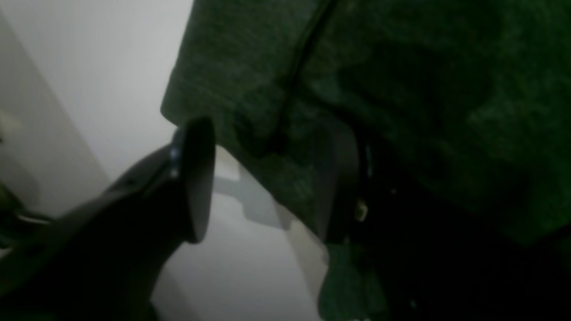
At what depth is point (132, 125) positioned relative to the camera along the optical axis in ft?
0.62

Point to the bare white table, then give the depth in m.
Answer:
[95,45], 0.158 m

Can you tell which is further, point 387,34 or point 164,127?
point 164,127

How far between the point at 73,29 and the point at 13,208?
1.386 feet

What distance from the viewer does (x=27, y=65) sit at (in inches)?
8.04

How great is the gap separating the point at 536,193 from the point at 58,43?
248 millimetres

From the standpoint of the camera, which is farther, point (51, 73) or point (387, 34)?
point (51, 73)

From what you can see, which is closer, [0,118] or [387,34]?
[387,34]

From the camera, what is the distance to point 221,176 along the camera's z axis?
0.17 meters

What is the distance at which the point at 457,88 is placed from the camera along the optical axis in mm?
90

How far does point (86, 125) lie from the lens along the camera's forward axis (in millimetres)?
216

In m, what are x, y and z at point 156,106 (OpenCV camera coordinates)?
(-0.073, -0.031, 0.162)

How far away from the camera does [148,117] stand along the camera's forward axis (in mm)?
173

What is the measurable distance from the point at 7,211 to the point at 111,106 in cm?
39.3

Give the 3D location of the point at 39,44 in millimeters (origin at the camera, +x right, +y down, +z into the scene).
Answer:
(-164, -77, 185)

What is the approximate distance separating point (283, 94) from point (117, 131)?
151 mm

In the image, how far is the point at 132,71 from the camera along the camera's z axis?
0.506ft

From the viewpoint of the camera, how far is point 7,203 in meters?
0.42
